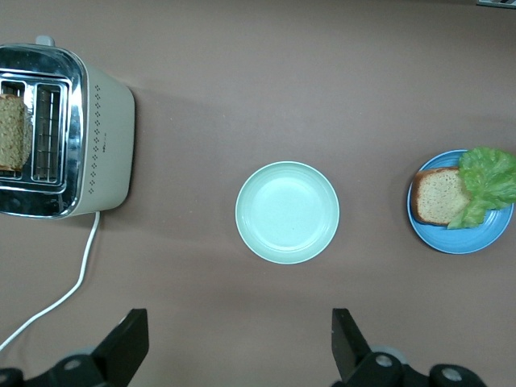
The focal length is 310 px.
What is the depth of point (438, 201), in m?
0.580
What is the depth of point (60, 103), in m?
0.442
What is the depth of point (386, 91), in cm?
60.4
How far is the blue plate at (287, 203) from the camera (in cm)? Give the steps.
True span ~ 19.9 cm
Edge pixels: (235, 212), (339, 212)
Apparent span = 339 - 235 = 104 px
Depth = focal length * true span / apparent span = 310 * 19.9 / 104 = 59.3 cm
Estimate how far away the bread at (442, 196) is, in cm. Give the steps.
True span ~ 11.1 cm
Edge pixels: (410, 196), (469, 196)
Apparent span = 469 - 410 = 59 px
Depth = focal length * true span / apparent span = 310 * 11.1 / 59 = 58.3 cm
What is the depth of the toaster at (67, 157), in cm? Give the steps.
True span ~ 23.8 cm
Edge pixels: (67, 50), (67, 216)
Apparent span = 216 - 50 = 166 px
Depth = focal length * true span / apparent span = 310 * 23.8 / 166 = 44.4 cm
